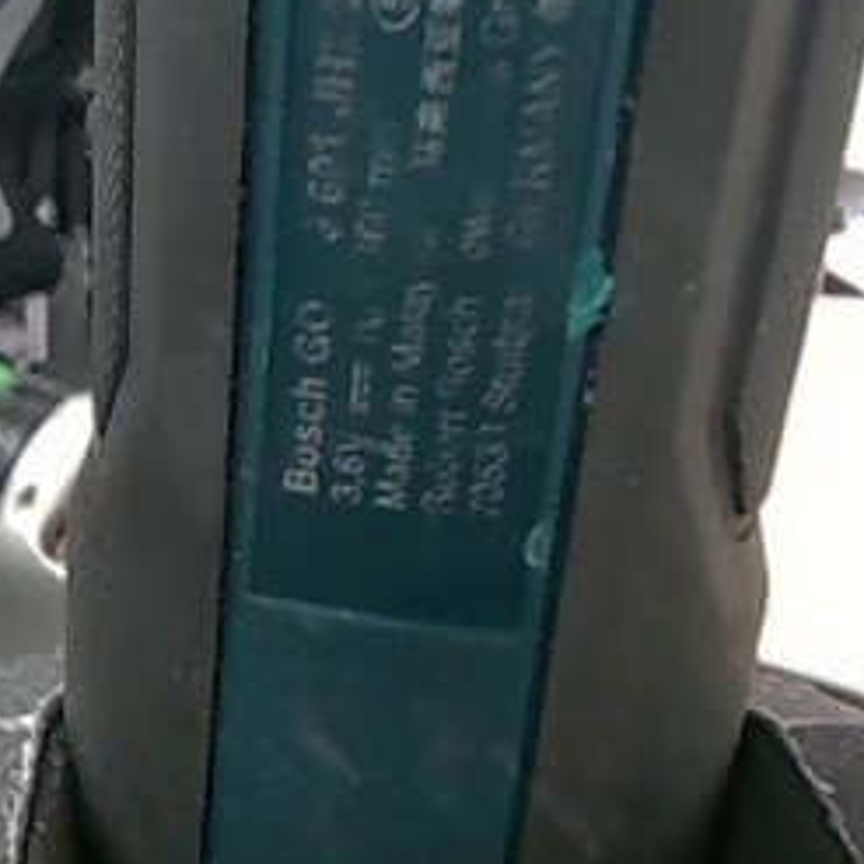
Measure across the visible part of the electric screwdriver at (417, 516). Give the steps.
Actual span ≈ 3.2 cm
Edge pixels: (83, 502), (754, 531)
Apparent span = √((754 − 83)² + (531 − 502)²) = 672 px
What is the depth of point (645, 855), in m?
0.070
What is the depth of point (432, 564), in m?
0.062
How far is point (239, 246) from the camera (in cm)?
6.0
